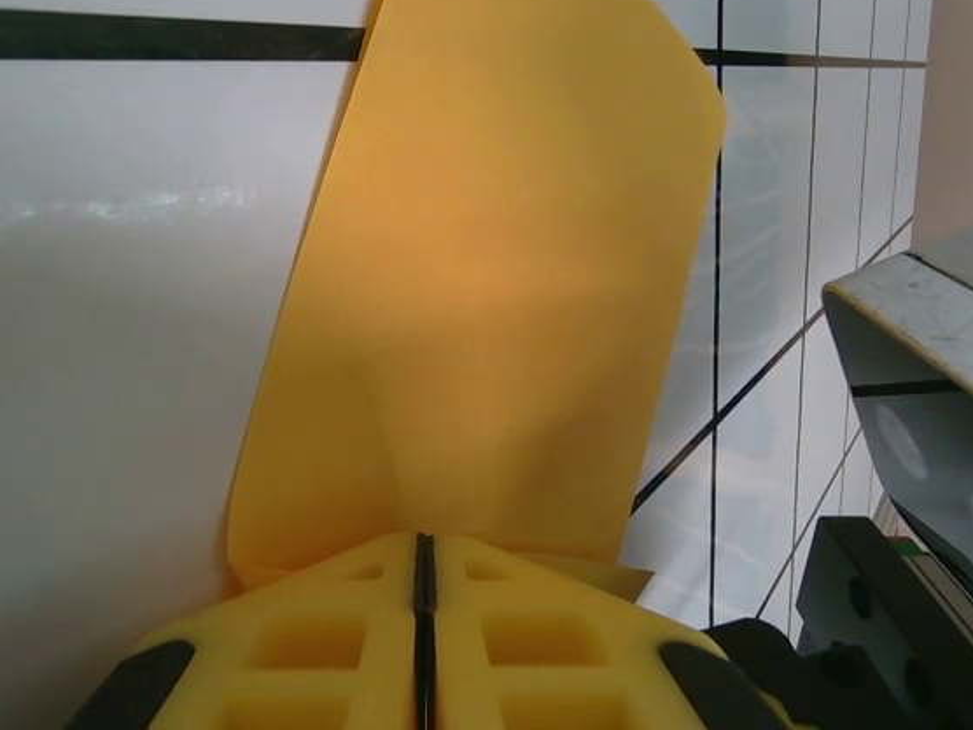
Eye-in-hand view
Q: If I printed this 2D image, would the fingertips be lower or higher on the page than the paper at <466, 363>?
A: lower
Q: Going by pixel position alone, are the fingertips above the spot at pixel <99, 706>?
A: yes
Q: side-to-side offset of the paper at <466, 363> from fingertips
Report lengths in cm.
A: 0.6 centimeters to the right
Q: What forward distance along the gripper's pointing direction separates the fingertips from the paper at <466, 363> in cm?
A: 2.4 centimeters
